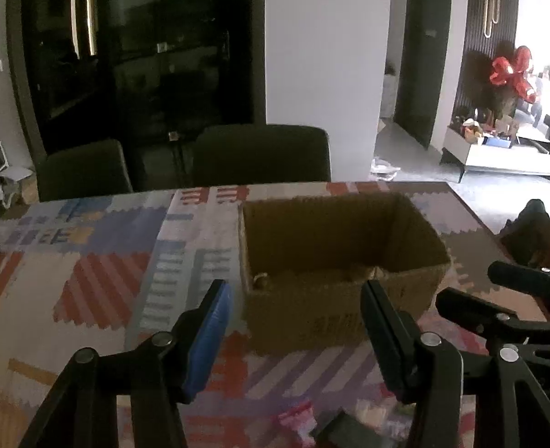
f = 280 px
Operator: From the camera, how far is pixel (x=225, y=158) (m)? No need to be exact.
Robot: 0.73 metres
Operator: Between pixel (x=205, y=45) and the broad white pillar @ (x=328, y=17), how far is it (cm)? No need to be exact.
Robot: 60 centimetres
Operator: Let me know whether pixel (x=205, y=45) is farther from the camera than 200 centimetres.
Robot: No
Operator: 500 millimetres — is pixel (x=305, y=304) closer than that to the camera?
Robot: Yes
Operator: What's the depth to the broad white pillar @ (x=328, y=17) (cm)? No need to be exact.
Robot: 102 centimetres
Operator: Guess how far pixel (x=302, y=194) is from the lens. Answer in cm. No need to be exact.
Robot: 65 centimetres
